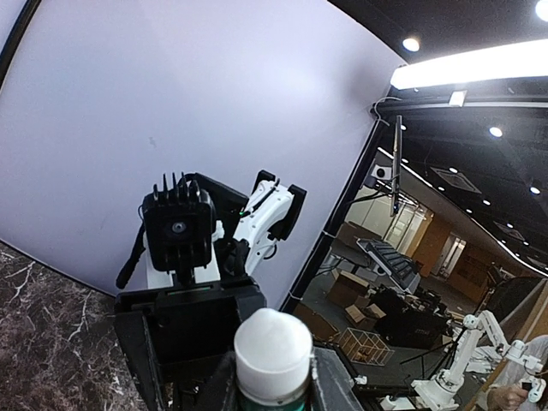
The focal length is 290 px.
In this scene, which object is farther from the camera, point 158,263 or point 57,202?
point 57,202

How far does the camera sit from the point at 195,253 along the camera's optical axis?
17.0 centimetres

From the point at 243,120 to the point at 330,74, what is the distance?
259 mm

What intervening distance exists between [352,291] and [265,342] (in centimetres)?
376.8

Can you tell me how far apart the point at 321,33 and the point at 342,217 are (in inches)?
19.57

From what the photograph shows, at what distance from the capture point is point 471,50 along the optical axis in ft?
1.256

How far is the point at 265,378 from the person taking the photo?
66 mm

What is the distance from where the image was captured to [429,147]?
4.350 m

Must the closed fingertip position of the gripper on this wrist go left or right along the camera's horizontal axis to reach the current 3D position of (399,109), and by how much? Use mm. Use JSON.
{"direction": "right", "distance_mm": 306}

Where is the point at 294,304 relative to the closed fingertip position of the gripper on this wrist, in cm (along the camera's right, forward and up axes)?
(7.9, 72.1, -22.6)

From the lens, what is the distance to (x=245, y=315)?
0.172 m

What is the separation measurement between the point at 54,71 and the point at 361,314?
3482 mm

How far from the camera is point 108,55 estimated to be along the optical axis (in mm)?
576

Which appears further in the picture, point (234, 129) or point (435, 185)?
point (435, 185)

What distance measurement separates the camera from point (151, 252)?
6.19 inches

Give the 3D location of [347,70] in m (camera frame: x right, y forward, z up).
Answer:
(0.214, 0.705, 0.362)

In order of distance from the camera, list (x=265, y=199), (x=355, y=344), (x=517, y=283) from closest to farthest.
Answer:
(x=265, y=199) < (x=517, y=283) < (x=355, y=344)

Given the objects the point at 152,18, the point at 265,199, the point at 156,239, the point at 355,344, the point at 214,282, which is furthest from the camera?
the point at 355,344

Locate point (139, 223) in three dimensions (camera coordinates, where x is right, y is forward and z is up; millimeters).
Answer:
(-320, 690, -42)

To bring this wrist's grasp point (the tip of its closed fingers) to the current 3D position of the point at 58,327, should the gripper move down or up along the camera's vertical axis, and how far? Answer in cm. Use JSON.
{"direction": "down", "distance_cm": 18.5}

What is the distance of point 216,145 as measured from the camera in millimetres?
686

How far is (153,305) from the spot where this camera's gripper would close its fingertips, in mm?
116

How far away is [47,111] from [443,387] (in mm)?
1389

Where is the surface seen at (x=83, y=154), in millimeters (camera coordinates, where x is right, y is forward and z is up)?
(-451, 620, 129)

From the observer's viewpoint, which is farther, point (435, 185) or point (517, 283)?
point (435, 185)

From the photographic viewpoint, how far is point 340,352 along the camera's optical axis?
904mm

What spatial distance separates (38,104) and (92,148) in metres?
0.208
